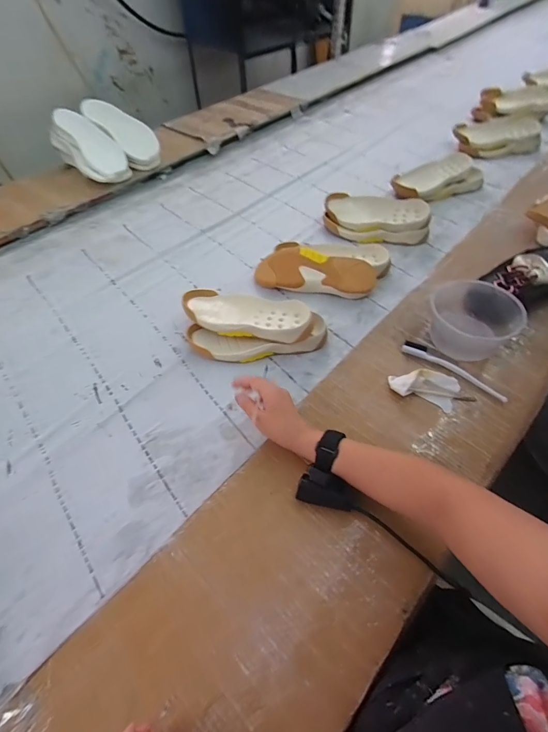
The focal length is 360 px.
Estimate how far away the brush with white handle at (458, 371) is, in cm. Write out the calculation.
Edge pixels: (402, 345), (507, 398)
True size ≈ 19.2 cm
Apparent size = √((507 - 402)² + (398 - 345)²) = 118 px
Depth = focal length × true size / apparent size = 360 × 19.2 / 118 = 58.6 cm
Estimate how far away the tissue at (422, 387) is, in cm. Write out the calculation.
Edge pixels: (387, 378), (453, 403)
True size ≈ 10.8 cm
Apparent size = √((453 - 387)² + (403 - 378)²) = 71 px
Depth = focal length × true size / apparent size = 360 × 10.8 / 71 = 54.8 cm
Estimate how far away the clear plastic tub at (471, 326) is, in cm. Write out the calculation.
Edge pixels: (429, 320), (527, 320)
True size ≈ 16.3 cm
Apparent size = 527 - 429 = 98 px
Depth = focal length × true size / apparent size = 360 × 16.3 / 98 = 59.9 cm
